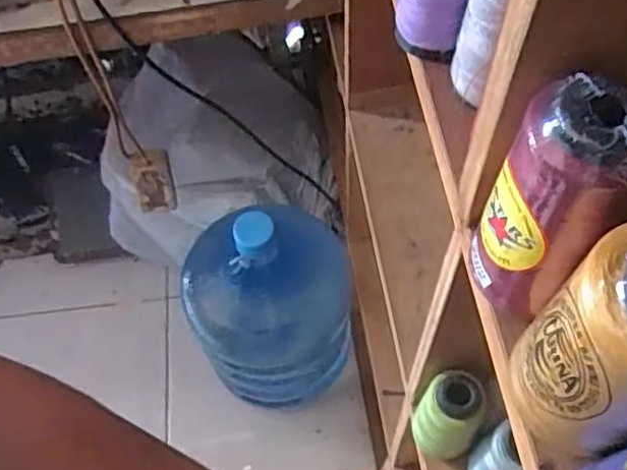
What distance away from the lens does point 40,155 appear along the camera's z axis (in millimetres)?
1453

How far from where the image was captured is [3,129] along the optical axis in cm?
144.1

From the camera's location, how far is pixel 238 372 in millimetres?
1038

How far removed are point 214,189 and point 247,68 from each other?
21.5cm

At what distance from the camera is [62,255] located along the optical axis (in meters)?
1.386

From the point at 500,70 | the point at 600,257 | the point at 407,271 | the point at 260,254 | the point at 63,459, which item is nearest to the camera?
the point at 600,257

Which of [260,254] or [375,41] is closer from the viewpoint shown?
[375,41]

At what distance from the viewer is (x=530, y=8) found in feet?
0.649

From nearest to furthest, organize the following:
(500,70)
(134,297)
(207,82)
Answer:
(500,70)
(207,82)
(134,297)

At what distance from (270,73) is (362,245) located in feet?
1.178

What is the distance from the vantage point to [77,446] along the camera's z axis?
14.89 inches

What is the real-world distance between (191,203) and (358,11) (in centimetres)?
61.2

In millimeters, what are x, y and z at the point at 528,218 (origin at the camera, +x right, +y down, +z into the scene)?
(75, -6, 227)

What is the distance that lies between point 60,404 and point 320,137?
873mm

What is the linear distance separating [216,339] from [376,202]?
0.411 metres

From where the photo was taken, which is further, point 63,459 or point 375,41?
point 375,41

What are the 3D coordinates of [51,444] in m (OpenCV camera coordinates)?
(-0.142, 0.114, 0.366)

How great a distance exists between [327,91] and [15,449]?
0.912 metres

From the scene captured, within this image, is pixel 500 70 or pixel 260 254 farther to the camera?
pixel 260 254

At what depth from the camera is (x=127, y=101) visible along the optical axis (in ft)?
3.869

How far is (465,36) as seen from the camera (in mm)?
318

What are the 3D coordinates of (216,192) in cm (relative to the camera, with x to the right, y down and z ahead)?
(-16.8, -7.3, 115.9)

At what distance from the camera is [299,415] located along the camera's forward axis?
1234 mm
